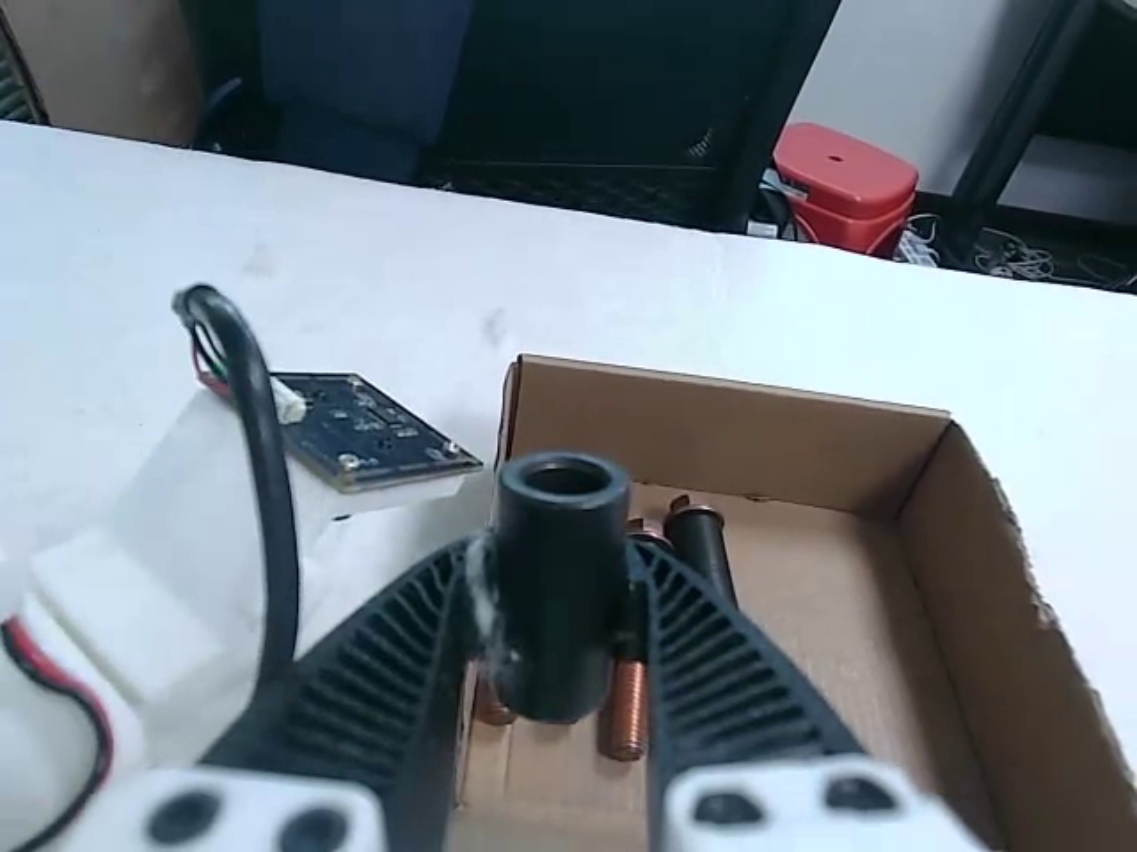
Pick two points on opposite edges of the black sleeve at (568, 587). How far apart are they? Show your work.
Actual size ≈ 2.4 cm
Opposite edges: (469, 587), (629, 587)
Apparent size = 629 − 469 = 160 px
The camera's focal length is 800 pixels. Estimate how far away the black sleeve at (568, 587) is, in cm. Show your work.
Depth = focal length × actual size / apparent size = 800 × 2.4 / 160 = 12.0 cm
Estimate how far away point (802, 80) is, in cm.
62.6
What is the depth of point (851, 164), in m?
1.451
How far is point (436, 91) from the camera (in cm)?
47.4
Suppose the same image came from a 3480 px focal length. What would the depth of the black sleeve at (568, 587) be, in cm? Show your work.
Depth = focal length × actual size / apparent size = 3480 × 2.4 / 160 = 52.2 cm
